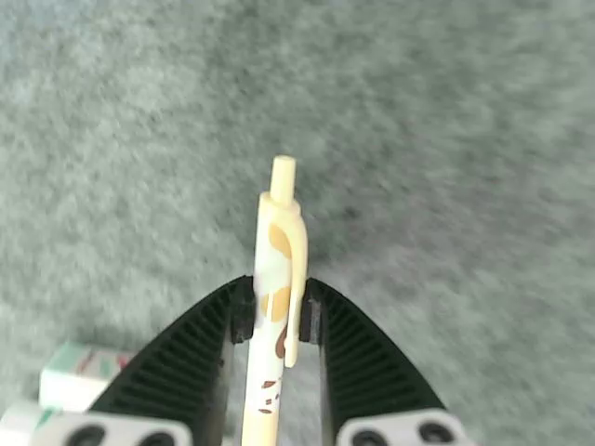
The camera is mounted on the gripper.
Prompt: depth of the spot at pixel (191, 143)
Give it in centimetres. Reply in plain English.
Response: I'd say 11.6 centimeters.

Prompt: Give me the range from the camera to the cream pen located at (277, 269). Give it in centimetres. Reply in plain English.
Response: Estimated at 11.5 centimeters.

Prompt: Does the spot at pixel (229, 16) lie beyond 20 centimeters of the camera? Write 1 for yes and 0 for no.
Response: 0

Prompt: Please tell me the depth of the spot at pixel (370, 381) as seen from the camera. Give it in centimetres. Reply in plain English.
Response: Depth: 8.9 centimeters.

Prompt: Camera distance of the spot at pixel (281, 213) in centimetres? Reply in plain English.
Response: Depth: 10.8 centimeters.

